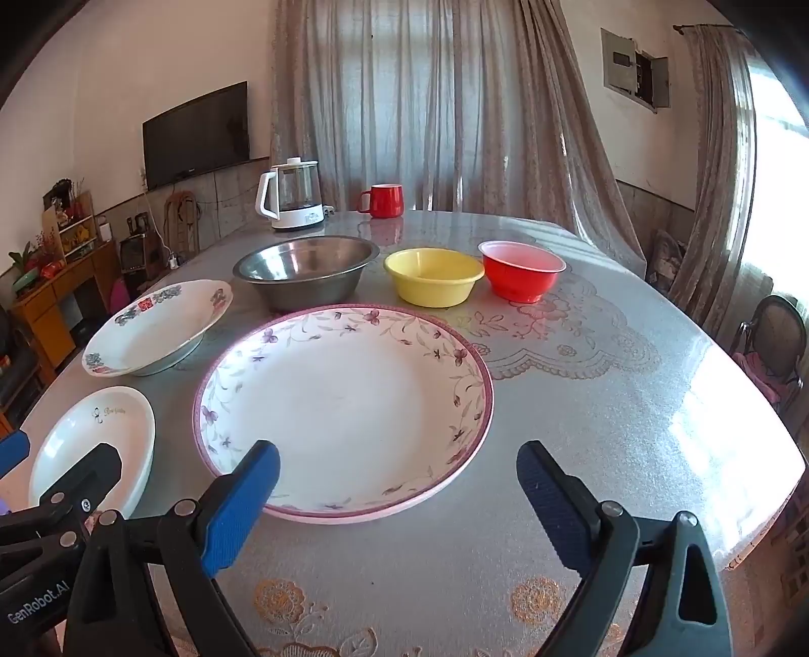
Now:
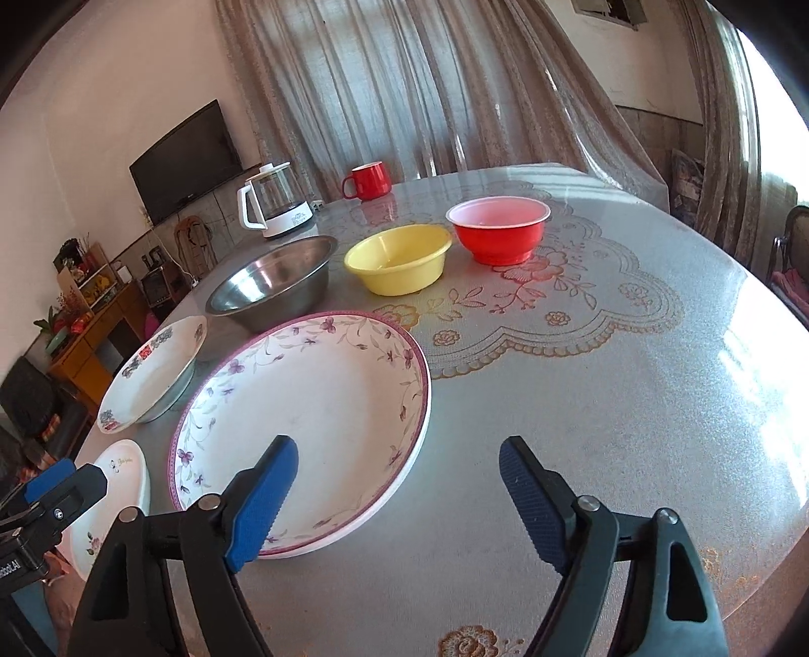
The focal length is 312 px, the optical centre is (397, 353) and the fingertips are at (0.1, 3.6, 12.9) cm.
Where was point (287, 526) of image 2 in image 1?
[348, 494]
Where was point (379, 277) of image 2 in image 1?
[416, 285]
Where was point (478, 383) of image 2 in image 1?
[508, 389]
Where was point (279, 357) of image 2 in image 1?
[316, 337]
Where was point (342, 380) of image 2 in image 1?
[388, 368]
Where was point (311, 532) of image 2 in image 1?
[381, 499]
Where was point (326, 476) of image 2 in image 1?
[383, 451]
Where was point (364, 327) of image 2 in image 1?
[411, 325]
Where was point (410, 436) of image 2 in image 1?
[473, 418]
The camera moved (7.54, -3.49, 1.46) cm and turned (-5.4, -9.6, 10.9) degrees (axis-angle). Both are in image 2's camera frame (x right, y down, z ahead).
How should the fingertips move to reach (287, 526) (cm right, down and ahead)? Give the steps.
In image 1: (348, 494)
Lens distortion: too large to triangulate
Estimated depth ≈ 14.8 cm
Right of the camera ≈ -6.2 cm
Down from the camera ≈ 9.7 cm
Offset = (right, down, depth) − fingertips = (-6.2, 9.7, 14.8) − (0.1, 3.6, 12.9) = (-6.3, 6.1, 1.9) cm
Between the fingers? no
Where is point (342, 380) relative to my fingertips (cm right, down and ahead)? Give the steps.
In image 1: (388, 368)
Lens distortion: small
With the camera's turn undone = (388, 368) rotated by (5.4, 9.6, -10.9) degrees = (441, 335)
Disparity in x = 441 − 342 = 99 px
Pixels from centre = 441 − 397 = 44 px
Depth = (focal length × move right − pixels from centre × move ahead) / disparity = (312 × 7.54 − 44 × 1.46) / 99 = (2352.48 − 64.24) / 99 = 2288.24 / 99 = 23.1 cm
Right of the camera = (x − centre x) × depth / focal length = (342 − 397) × 23.1 / 312 = -4.1 cm
Down from the camera = (y − centre y) × depth / focal length = (380 − 353) × 23.1 / 312 = 2.0 cm
Offset = (right, down, depth) − fingertips = (-4.1, 2.0, 23.1) − (0.1, 3.6, 12.9) = (-4.2, -1.6, 10.2) cm
Between the fingers? no
